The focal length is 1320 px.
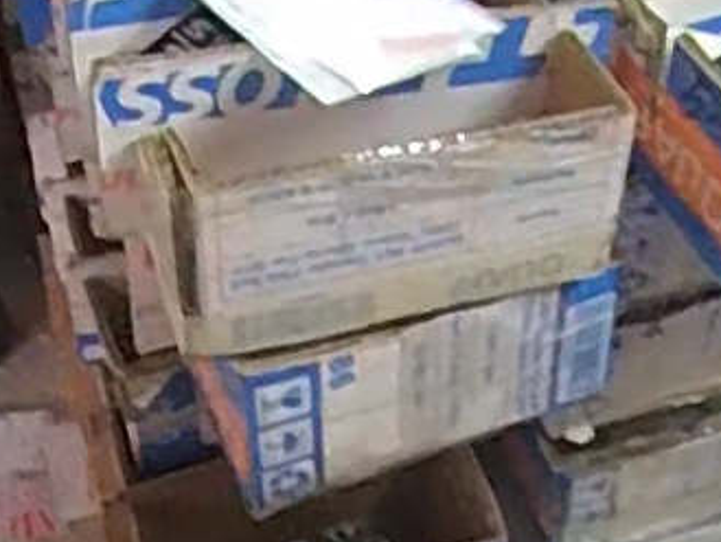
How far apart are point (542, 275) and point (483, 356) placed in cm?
4.1

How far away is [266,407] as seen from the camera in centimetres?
45.6

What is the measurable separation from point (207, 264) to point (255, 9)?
99 millimetres

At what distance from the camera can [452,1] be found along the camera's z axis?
0.455 metres

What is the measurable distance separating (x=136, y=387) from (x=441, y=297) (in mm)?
174

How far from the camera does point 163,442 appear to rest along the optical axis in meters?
0.607

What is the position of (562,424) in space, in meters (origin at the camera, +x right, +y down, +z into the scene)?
(0.093, 0.071, 0.621)

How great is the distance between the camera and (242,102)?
44.3 centimetres

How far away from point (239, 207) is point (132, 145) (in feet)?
0.231

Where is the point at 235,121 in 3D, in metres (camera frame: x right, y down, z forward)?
(-0.043, -0.051, 0.448)

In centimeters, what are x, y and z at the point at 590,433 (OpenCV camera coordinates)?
(10.7, 7.5, 62.6)

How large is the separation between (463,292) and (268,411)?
0.257 ft

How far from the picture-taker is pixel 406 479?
0.664 metres

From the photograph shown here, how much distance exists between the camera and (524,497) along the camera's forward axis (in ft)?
2.298

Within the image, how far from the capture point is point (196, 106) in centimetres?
44.0

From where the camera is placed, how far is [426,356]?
1.565ft

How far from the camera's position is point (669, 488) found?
25.68 inches

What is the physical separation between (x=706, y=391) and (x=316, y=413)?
0.817 ft
